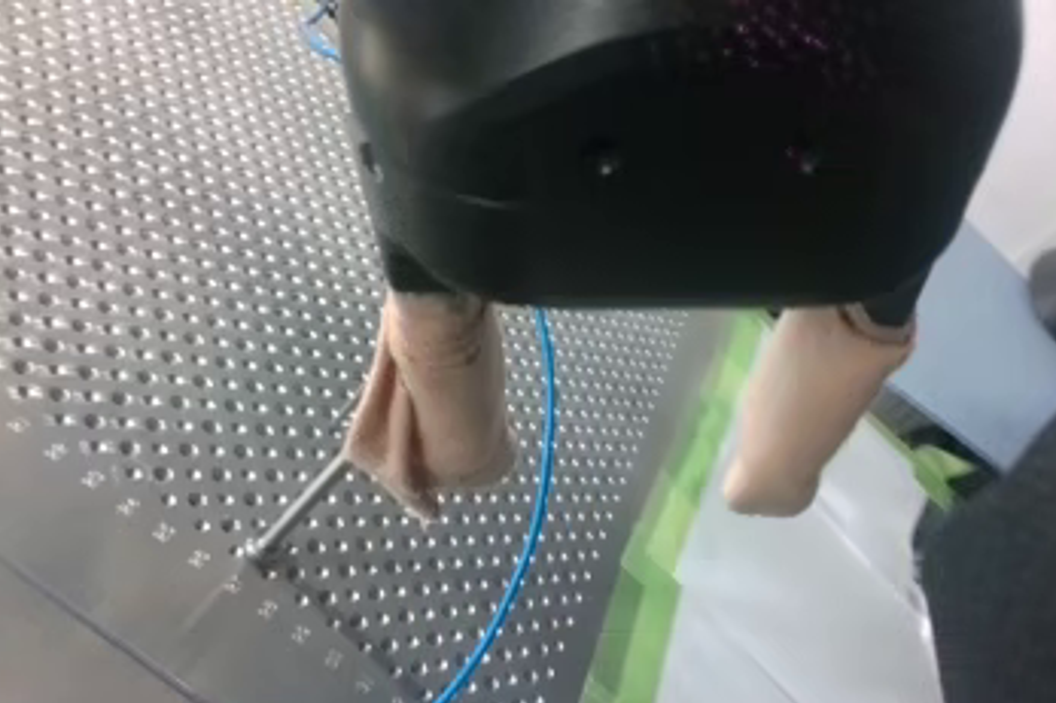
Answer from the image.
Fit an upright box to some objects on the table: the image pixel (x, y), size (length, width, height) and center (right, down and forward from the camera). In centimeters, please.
- metal rod: [257, 549]; [1.1, 0.6, 8.9]; [-11.0, 7.6, 44.3] cm

